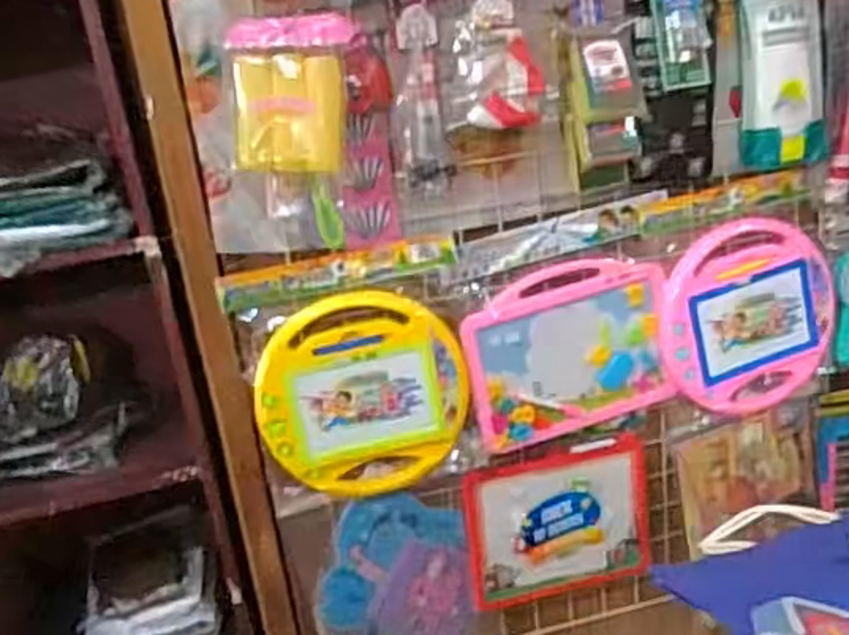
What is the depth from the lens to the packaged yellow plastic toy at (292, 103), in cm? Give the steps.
Opposite edges: (293, 14), (293, 175)
Physical size parallel to the image plane: about 18.7 cm
Apparent size = 175 - 14 = 161 px
Focal length: about 910 px
Depth = focal length * physical size / apparent size = 910 * 18.7 / 161 = 105.7 cm
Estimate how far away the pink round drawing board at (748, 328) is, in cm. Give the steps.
Opposite edges: (748, 216), (747, 415)
Physical size parallel to the image plane: about 29.2 cm
Apparent size = sqrt((748 - 747)^2 + (415 - 216)^2) = 199 px
Depth = focal length * physical size / apparent size = 910 * 29.2 / 199 = 133.5 cm
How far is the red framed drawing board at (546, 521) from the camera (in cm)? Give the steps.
Opposite edges: (467, 545), (647, 500)
Physical size parallel to the image plane: about 28.1 cm
Apparent size = sqrt((647 - 467)^2 + (545 - 500)^2) = 186 px
Depth = focal length * physical size / apparent size = 910 * 28.1 / 186 = 137.5 cm
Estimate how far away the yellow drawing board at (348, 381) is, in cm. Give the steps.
Opposite edges: (252, 393), (472, 395)
Physical size parallel to the image plane: about 30.1 cm
Apparent size = sqrt((472 - 252)^2 + (395 - 393)^2) = 220 px
Depth = focal length * physical size / apparent size = 910 * 30.1 / 220 = 124.5 cm
